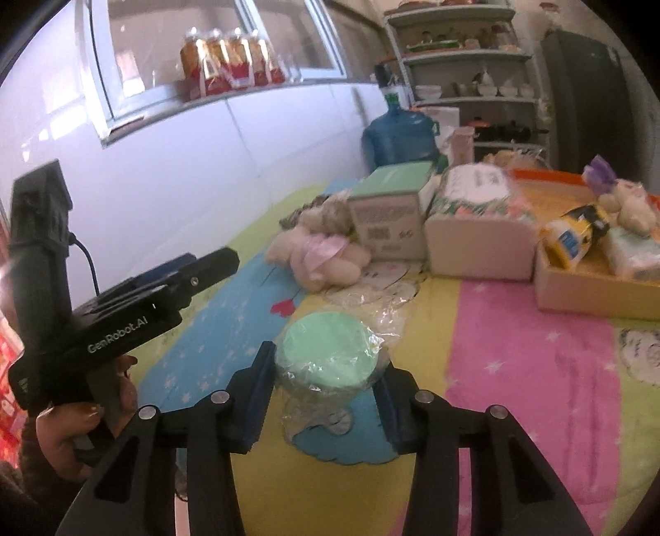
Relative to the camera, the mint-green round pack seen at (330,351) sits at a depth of 9.6 centimetres.
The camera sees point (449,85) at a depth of 127.0 centimetres.
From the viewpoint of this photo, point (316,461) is 11.2 centimetres away.
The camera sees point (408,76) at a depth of 125.1 centimetres.
